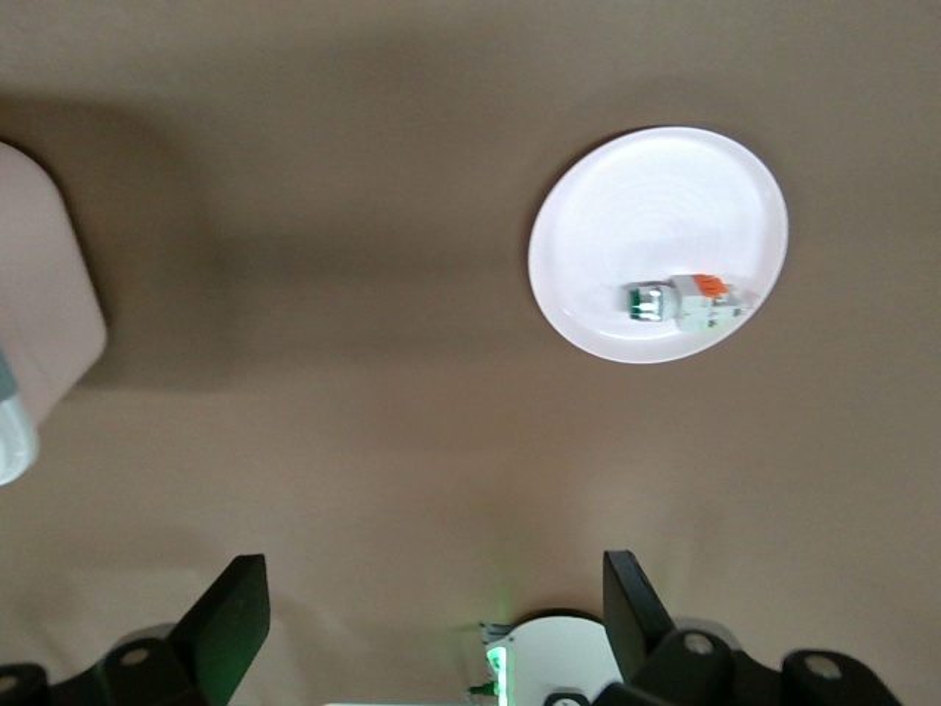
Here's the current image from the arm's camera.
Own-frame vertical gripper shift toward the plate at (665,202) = Up
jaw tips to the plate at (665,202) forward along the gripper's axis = 26.4 cm
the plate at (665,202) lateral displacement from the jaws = 15.2 cm to the right
